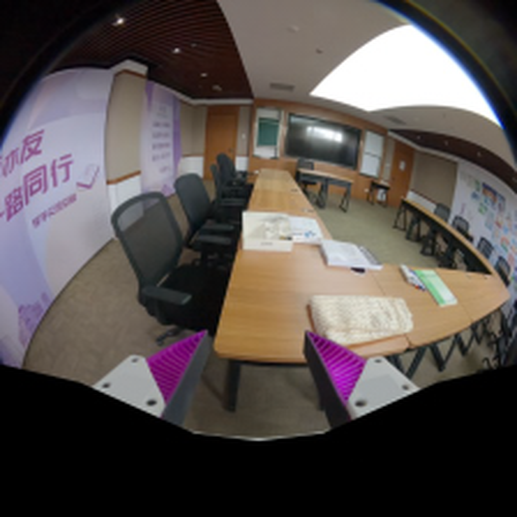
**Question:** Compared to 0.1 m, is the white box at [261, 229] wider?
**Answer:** yep

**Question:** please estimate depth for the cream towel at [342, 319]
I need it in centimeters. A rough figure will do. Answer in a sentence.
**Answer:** The cream towel at [342, 319] sits 52 cm from the camera.

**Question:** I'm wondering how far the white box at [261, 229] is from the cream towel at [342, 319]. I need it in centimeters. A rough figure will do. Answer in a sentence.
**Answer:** Between the cream towel at [342, 319] and the white box at [261, 229], the distance is 55 cm.

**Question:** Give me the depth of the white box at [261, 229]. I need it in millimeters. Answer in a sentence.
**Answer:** The white box at [261, 229] sits 918 mm from the camera.

